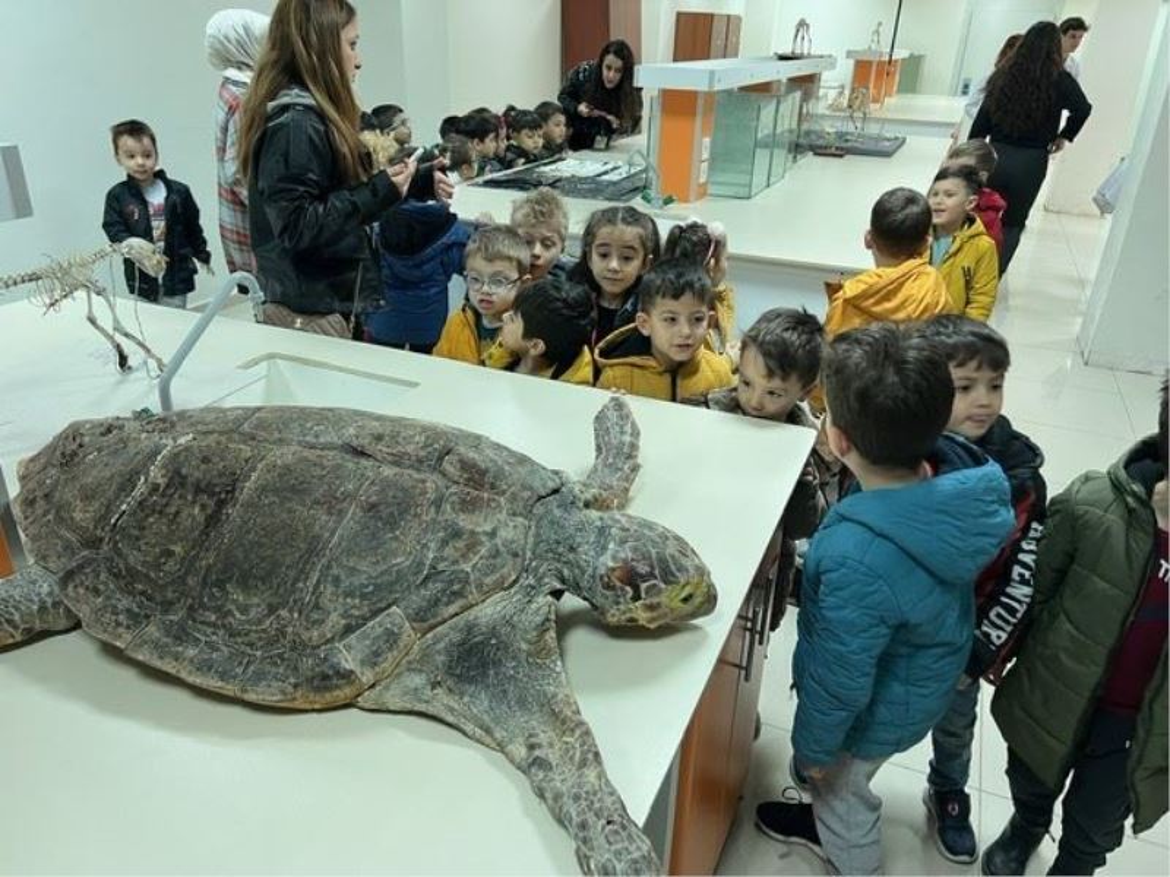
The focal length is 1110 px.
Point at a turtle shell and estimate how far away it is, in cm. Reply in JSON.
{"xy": [275, 540], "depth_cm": 146.5}
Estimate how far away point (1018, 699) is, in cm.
176.1
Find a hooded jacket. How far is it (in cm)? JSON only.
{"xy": [892, 607], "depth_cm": 157.0}
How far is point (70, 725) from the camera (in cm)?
139.3
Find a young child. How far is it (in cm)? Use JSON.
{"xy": [992, 582], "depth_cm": 175.6}
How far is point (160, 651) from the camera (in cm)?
142.7
